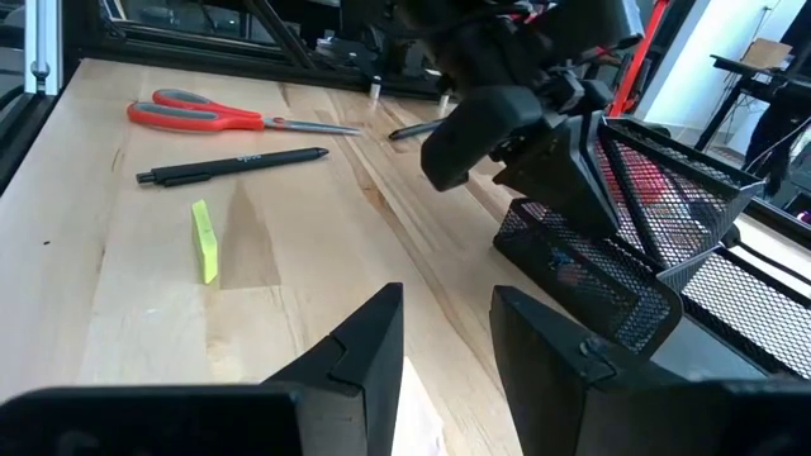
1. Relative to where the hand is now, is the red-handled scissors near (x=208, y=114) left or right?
Left.
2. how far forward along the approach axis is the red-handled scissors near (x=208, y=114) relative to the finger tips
26.4 centimetres.
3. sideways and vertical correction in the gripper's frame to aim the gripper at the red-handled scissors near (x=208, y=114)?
18.6 centimetres left; 2.5 centimetres up.
